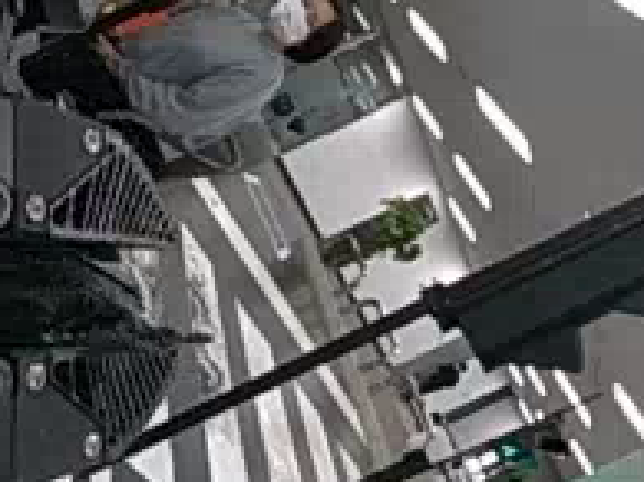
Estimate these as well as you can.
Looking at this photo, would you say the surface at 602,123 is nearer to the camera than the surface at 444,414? Yep
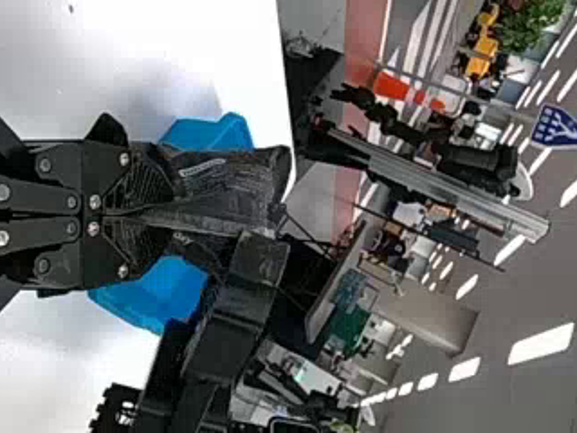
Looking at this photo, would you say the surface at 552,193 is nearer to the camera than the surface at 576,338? Nope
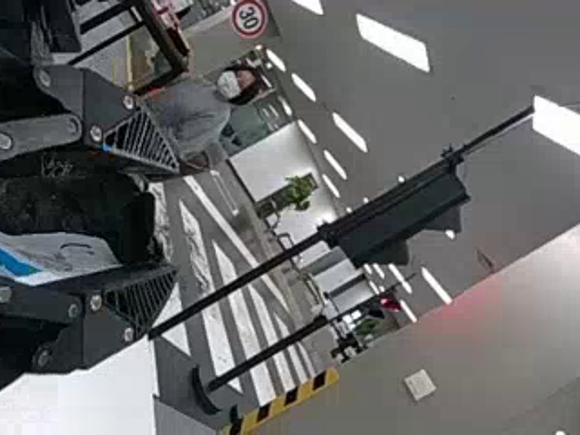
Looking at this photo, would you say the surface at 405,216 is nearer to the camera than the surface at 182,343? Yep
